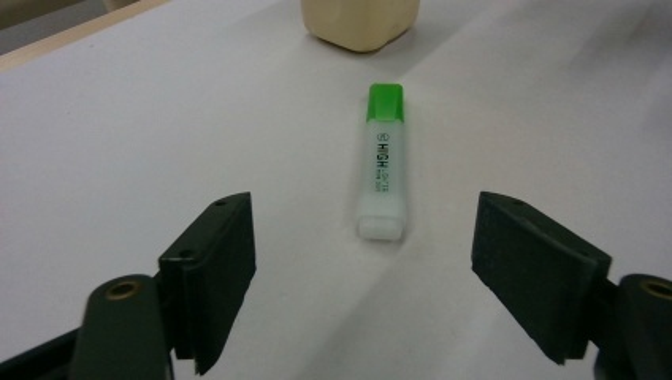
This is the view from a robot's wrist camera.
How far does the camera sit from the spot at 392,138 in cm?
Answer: The depth of the spot at 392,138 is 21.4 cm.
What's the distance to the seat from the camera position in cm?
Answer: The camera can't see the seat from here.
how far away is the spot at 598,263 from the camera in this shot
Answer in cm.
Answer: Measured from the camera, the spot at 598,263 is 6.5 cm away.
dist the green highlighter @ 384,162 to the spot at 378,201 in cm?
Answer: Going straight from the green highlighter @ 384,162 to the spot at 378,201 covers 2.9 cm.
